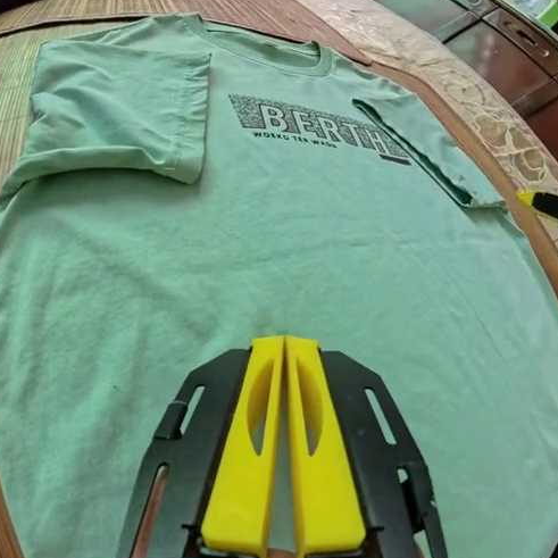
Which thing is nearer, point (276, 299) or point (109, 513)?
point (109, 513)

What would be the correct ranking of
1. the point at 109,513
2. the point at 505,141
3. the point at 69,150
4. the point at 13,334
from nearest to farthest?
the point at 109,513 < the point at 13,334 < the point at 69,150 < the point at 505,141

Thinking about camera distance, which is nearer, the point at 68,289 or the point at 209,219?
the point at 68,289

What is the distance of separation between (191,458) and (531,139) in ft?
3.503

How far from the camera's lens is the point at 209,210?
24.9 centimetres

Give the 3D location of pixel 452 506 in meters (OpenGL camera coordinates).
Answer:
(0.136, -0.167, -0.180)

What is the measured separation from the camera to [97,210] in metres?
0.215

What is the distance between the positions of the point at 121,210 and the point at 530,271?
567mm

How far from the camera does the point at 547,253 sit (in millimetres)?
533

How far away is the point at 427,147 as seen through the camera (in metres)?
0.497

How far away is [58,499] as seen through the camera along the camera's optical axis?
0.372ft

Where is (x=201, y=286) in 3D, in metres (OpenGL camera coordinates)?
(-0.051, -0.004, -0.211)

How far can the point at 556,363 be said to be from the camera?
1.110ft

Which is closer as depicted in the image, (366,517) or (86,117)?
(366,517)

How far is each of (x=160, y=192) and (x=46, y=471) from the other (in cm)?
20.7

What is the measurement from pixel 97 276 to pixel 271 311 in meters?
0.118

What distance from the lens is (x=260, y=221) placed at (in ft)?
0.857

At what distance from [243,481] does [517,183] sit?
898 mm

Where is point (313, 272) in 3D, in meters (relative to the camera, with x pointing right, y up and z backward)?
(0.026, 0.006, -0.251)

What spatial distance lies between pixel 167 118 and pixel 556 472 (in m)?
0.570

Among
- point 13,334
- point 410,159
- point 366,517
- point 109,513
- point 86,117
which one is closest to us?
point 366,517

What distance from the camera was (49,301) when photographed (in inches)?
6.66

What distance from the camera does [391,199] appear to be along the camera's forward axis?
1.166ft
